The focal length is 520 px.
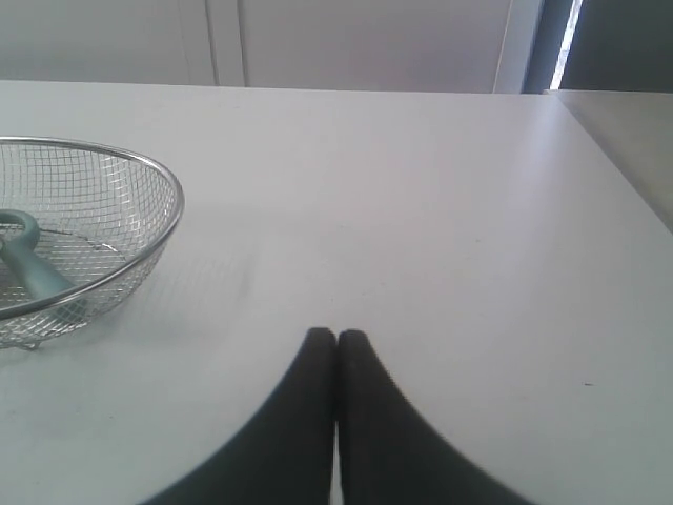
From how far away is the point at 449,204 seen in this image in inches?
18.74

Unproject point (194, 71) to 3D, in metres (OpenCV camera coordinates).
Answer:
(-0.314, -0.355, 1.162)

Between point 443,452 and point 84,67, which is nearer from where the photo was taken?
point 443,452

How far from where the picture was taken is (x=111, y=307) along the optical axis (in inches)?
13.35

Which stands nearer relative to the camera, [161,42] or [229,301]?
[229,301]

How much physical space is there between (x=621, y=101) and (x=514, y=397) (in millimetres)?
553

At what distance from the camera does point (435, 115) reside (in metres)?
0.650

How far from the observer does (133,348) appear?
331 millimetres

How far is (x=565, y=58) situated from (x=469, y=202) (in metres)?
0.775

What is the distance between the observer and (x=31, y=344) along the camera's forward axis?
0.330m

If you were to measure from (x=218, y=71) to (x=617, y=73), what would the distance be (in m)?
0.820

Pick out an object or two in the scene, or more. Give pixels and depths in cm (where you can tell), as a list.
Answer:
- basket [158,226]
- peeler handle [31,263]: 35.9 cm

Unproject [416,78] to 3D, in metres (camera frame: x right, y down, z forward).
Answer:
(0.183, -0.338, 1.154)

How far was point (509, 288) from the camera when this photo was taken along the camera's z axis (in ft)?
1.249

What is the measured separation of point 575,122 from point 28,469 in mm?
629

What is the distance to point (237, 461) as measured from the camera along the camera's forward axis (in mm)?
67

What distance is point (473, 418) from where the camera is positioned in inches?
11.42

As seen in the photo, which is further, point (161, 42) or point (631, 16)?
point (161, 42)
